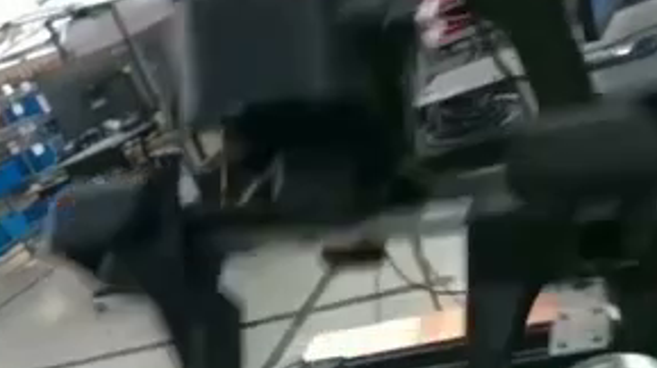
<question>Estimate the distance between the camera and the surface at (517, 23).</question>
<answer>57.5 cm</answer>
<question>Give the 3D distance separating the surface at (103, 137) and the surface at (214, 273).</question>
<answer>499.2 cm</answer>
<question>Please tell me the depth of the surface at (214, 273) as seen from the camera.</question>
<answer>25.0 cm</answer>
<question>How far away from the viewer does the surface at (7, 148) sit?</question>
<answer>540.5 cm</answer>
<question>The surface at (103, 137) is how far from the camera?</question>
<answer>499.8 cm</answer>
